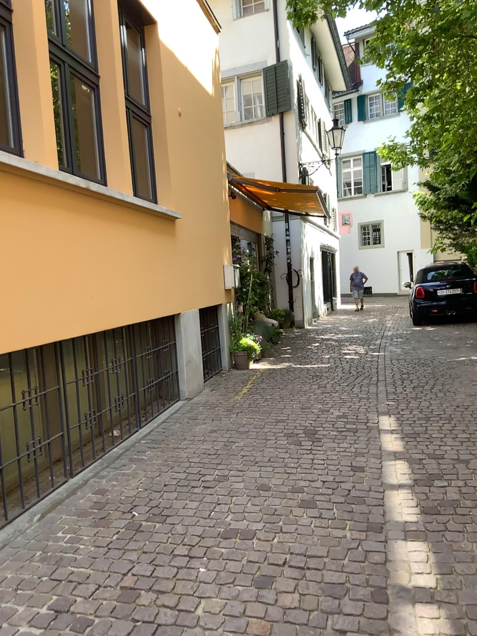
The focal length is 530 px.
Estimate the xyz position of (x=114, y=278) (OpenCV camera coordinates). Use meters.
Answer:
(-1.00, -0.30, 4.24)

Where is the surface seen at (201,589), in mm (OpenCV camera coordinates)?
(-169, 1203, 2334)

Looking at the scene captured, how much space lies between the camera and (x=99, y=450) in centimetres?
414

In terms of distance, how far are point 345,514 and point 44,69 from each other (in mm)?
3275

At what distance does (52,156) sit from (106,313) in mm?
1211

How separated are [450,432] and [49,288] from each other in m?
3.23

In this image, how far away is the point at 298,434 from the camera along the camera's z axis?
444 cm

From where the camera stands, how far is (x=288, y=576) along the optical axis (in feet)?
7.90

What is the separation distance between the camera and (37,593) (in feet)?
7.72

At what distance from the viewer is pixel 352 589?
7.55 feet

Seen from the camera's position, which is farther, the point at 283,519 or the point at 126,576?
the point at 283,519

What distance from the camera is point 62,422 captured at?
3598 mm

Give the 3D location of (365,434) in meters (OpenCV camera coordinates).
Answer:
(1.03, 0.97, 4.35)

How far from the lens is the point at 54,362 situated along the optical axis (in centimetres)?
347

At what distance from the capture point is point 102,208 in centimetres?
408

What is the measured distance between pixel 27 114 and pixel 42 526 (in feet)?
8.12

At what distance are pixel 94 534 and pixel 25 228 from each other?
1.77 meters

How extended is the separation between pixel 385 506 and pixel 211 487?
1091 millimetres

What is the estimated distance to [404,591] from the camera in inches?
89.6
